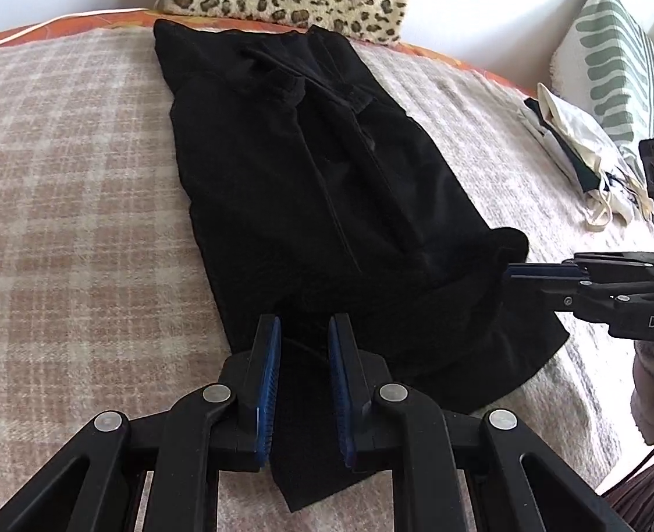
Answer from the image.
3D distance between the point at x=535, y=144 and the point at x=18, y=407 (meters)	0.61
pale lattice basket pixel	not in this picture
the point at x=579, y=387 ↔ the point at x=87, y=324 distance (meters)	0.33
